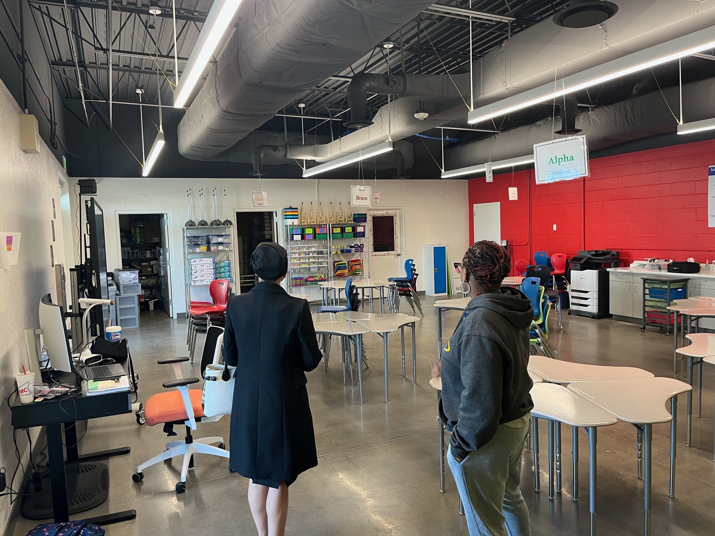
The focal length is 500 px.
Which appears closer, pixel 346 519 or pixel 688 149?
pixel 346 519

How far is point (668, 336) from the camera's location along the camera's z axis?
7.39m

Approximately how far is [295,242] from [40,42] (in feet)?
21.5

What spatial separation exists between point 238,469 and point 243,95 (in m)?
4.12

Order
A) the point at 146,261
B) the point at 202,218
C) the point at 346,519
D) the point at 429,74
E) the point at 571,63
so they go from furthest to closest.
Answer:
1. the point at 146,261
2. the point at 202,218
3. the point at 429,74
4. the point at 571,63
5. the point at 346,519

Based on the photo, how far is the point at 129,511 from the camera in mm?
3014

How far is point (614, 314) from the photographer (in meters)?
8.85

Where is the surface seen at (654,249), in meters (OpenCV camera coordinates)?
(5.30, -0.33, 8.94)

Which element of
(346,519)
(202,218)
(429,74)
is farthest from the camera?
(202,218)

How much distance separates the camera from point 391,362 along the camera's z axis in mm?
6461

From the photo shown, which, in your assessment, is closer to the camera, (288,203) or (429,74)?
(429,74)

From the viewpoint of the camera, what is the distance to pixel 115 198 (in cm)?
1004

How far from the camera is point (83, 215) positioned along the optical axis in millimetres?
9898

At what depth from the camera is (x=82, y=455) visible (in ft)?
12.8

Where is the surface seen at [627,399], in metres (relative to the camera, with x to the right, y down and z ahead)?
(1.46, 0.72, 2.72)

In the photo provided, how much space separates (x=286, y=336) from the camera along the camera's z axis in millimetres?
2314

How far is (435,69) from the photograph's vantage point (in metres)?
8.17

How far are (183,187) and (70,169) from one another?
209 centimetres

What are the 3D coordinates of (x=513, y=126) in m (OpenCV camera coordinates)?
(3.35, -3.02, 10.70)

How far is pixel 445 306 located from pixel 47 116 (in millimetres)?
5335

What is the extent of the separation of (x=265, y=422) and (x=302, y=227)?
30.7ft

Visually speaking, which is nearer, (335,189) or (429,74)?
(429,74)

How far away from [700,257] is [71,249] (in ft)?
36.6
